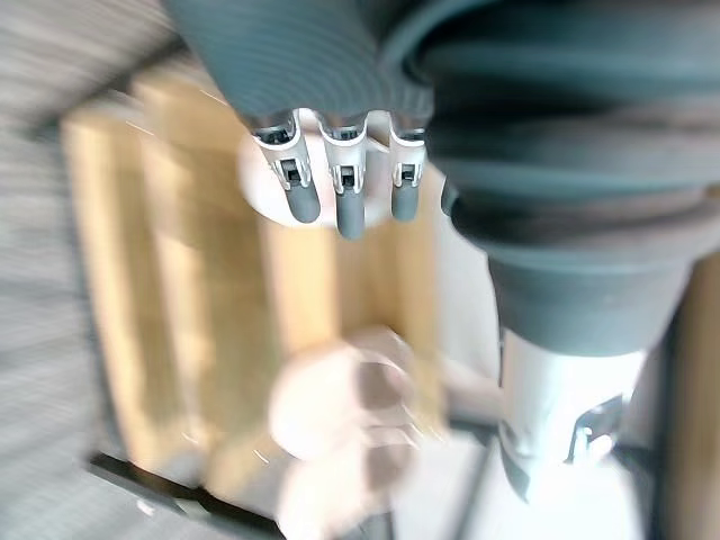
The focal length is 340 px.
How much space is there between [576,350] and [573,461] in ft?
0.12

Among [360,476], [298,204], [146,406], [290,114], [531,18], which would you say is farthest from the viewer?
[146,406]

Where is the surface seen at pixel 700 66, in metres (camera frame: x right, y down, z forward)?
(0.035, -0.023, 0.036)

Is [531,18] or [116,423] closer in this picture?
[531,18]

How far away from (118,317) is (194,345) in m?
0.18

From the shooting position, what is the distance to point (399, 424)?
40.8cm

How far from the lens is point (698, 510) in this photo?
0.801ft

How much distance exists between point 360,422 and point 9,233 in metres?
0.53

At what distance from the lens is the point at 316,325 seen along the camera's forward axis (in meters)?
0.34

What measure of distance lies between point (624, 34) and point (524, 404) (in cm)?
6.7

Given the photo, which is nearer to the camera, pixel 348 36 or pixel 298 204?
pixel 348 36

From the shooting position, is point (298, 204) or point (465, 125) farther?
point (298, 204)

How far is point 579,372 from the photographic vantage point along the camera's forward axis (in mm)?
64

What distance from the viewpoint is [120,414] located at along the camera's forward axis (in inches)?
19.80

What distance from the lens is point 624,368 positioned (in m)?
0.06

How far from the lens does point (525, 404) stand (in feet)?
0.24

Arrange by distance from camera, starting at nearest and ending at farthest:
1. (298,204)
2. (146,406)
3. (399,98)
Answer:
1. (399,98)
2. (298,204)
3. (146,406)

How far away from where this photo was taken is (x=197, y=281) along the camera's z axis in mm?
398

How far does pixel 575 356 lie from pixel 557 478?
0.130 ft

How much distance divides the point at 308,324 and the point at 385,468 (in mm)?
199

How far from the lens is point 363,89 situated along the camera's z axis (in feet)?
0.21

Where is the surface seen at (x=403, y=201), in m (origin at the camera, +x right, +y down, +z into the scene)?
(0.016, -0.038, 0.166)

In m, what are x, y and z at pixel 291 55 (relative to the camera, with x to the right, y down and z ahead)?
(-0.014, -0.039, 0.060)
